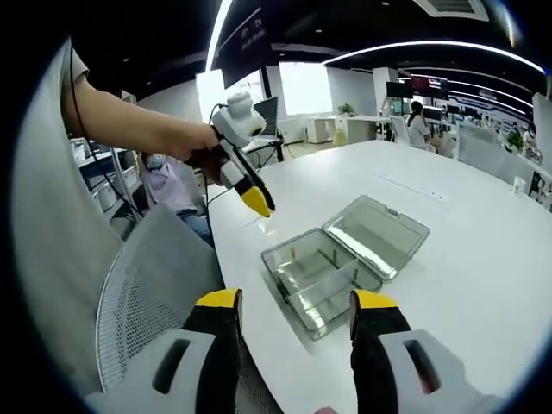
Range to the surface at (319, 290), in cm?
about 23.5 cm
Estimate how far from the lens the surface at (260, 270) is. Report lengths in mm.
about 321 mm
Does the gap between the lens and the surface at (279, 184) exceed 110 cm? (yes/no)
no
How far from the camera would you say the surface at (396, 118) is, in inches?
about 70.9 in
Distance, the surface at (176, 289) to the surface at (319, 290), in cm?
about 21.0 cm
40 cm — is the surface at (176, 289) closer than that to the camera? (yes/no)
yes
